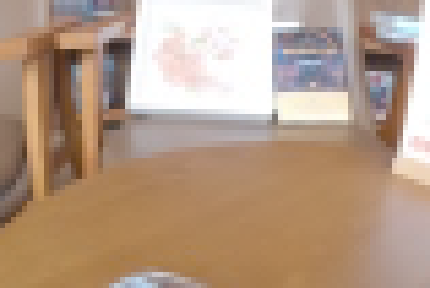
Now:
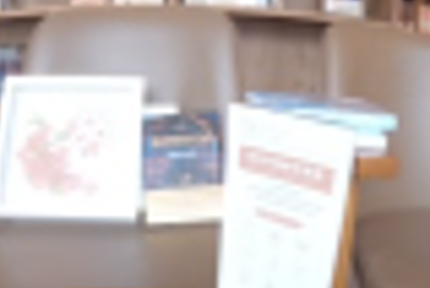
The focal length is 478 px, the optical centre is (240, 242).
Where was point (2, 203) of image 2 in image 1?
[140, 98]
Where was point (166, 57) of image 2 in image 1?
out of view
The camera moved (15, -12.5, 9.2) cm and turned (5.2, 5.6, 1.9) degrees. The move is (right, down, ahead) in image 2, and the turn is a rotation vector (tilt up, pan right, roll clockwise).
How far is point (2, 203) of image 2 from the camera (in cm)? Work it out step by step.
Same point in image 1: (140, 98)
Lens distortion: too large to triangulate
Depth by eye ≈ 82.2 cm
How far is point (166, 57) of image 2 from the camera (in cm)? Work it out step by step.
Same point in image 1: out of view, so can't triangulate
Depth by eye ≈ 92.5 cm
